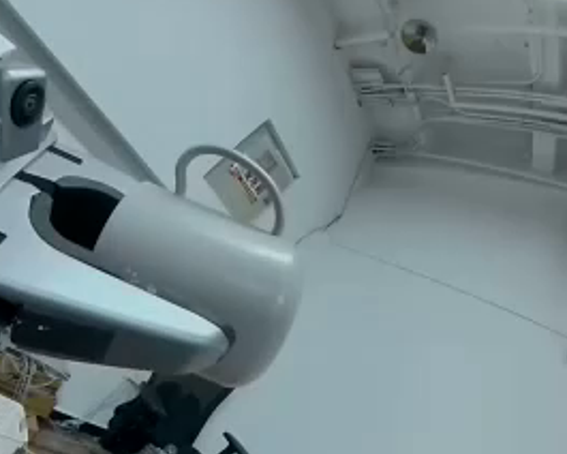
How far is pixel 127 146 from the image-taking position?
1498 millimetres

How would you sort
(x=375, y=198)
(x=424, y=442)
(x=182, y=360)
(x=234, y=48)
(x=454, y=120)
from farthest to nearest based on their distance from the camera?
(x=375, y=198) → (x=454, y=120) → (x=234, y=48) → (x=424, y=442) → (x=182, y=360)

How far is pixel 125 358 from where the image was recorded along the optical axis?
10.9 cm

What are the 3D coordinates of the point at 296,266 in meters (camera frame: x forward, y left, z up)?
(0.156, -0.006, -0.019)

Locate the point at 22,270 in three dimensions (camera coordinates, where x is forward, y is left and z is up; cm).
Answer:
(8.9, 8.6, -1.0)

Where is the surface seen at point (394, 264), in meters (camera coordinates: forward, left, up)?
(1.945, -0.683, -0.209)

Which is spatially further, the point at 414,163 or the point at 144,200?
the point at 414,163

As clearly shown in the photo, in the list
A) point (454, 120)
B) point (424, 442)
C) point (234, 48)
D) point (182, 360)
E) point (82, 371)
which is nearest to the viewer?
point (182, 360)

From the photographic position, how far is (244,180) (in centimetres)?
196.8

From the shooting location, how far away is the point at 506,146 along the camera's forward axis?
1.961 meters

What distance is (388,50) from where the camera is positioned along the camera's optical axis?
6.625ft

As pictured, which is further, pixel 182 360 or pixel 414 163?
pixel 414 163

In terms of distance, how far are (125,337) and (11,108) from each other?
0.339ft

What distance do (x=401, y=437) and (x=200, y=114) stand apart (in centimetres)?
187.0

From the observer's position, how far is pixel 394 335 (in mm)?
1605

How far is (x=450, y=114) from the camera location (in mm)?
2036

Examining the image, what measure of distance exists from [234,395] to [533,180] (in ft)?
7.514

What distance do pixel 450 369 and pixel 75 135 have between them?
204.1cm

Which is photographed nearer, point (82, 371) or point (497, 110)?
point (82, 371)

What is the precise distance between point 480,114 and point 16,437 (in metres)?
2.890

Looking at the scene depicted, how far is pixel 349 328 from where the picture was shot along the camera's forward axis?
1.751m

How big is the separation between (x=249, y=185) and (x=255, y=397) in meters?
1.261

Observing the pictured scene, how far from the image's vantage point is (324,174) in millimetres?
2360
